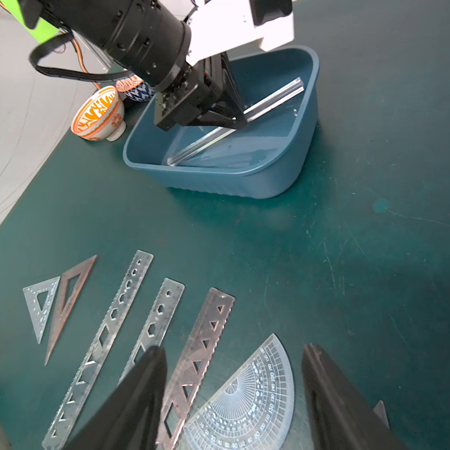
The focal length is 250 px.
- What is the two-direction offset between the gripper axis and the long stencil ruler at column 180, row 392? Roughly is fine.
- 4cm left and 15cm down
- Along the gripper's pointing direction, would the long stencil ruler at column 180, row 392 lie beyond a 10cm advance? Answer yes or no.
- no
